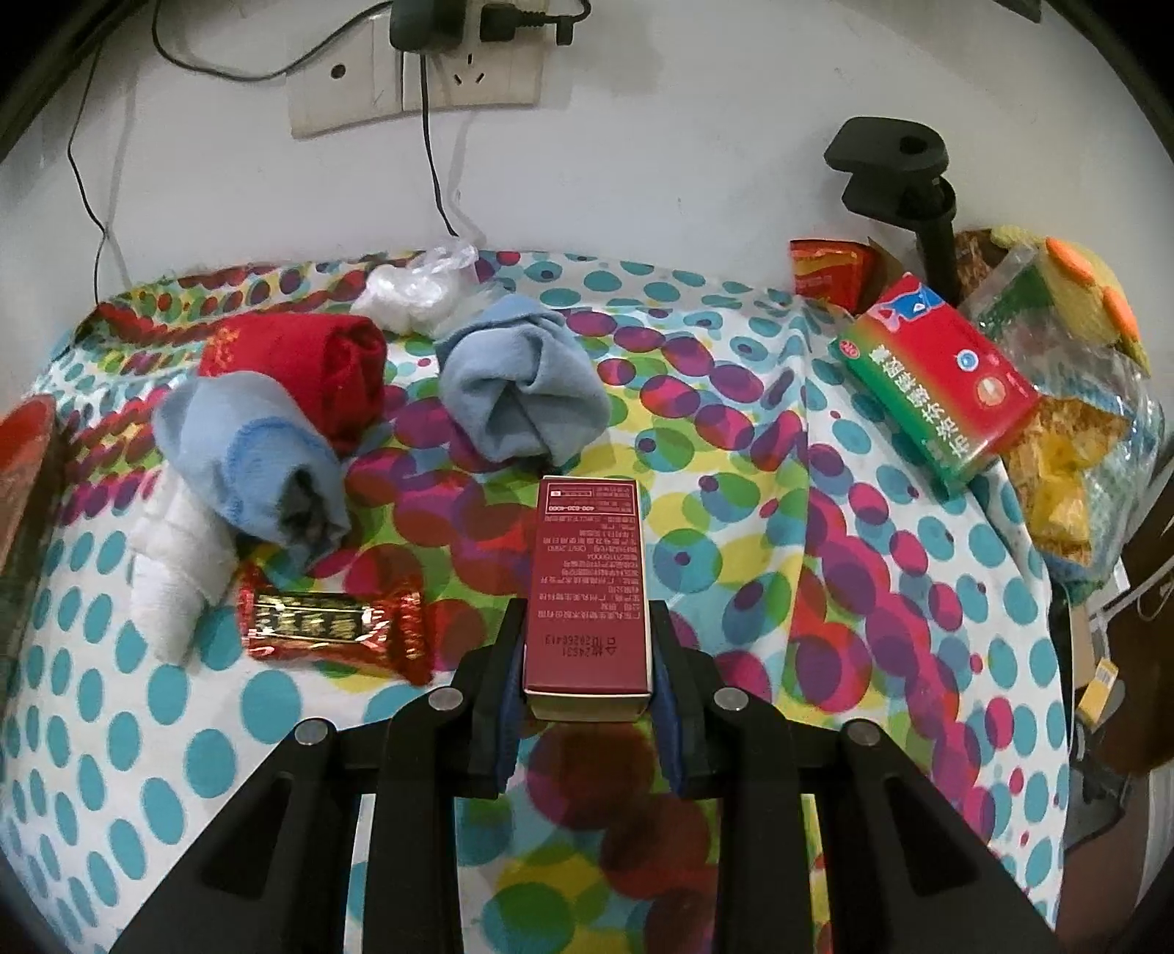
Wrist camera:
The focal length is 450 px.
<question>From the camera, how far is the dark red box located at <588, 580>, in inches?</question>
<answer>~4.2 in</answer>
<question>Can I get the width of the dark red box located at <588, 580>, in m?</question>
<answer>~0.029 m</answer>
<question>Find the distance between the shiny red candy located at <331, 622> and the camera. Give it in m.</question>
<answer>~0.109 m</answer>
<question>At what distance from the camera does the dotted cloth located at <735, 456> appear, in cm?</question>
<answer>~18.2 cm</answer>
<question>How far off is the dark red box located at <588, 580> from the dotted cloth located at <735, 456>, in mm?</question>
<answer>~103 mm</answer>
